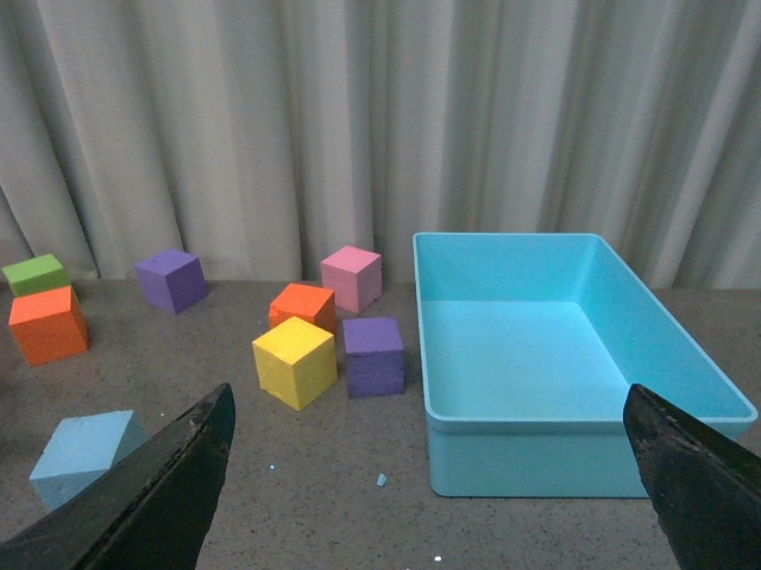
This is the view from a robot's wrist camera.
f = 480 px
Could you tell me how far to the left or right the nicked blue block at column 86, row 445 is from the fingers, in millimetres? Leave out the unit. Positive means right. -232
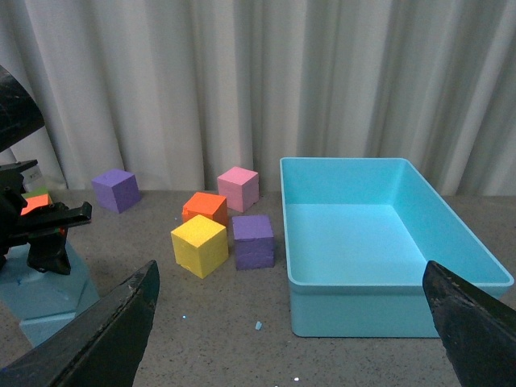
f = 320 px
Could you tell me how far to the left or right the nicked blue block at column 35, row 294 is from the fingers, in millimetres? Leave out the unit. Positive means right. -227
